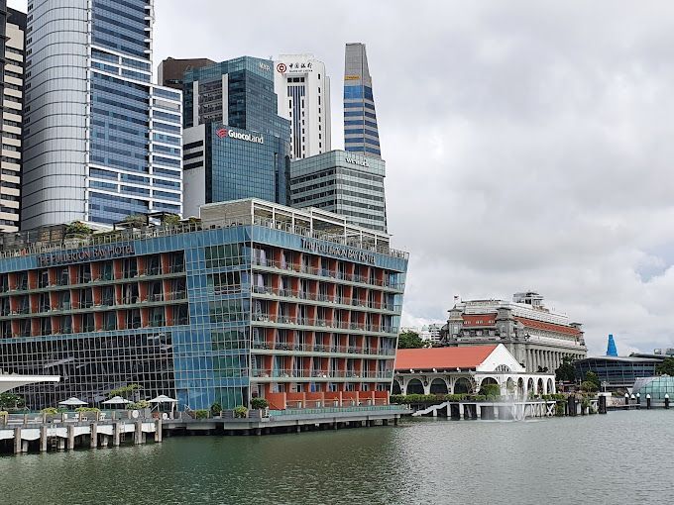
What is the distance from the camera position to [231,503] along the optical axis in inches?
2228

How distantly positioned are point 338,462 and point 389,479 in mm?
11076

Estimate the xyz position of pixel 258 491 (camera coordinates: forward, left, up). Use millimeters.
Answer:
(61188, 5253, -15958)

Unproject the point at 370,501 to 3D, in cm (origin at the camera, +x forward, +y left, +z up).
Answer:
(5741, -208, -1559)

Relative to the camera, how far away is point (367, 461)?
3125 inches

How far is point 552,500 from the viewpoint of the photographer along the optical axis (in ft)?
188

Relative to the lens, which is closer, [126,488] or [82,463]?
[126,488]

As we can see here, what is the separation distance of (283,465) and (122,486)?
15892mm

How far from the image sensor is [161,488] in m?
62.9

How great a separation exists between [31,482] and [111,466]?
413 inches

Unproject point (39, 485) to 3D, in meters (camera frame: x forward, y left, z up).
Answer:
(63.97, 20.76, -16.27)

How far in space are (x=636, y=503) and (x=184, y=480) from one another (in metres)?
31.3

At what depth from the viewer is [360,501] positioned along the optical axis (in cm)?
5725

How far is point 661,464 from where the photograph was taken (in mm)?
78125

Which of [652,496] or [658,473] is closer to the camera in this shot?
[652,496]

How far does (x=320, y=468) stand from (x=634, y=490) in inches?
958

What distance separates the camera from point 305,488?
6219cm

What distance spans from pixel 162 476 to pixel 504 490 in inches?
1003

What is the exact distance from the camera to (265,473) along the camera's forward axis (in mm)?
70562

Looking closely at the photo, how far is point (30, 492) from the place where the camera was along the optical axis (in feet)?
200

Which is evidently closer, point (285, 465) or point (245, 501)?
point (245, 501)
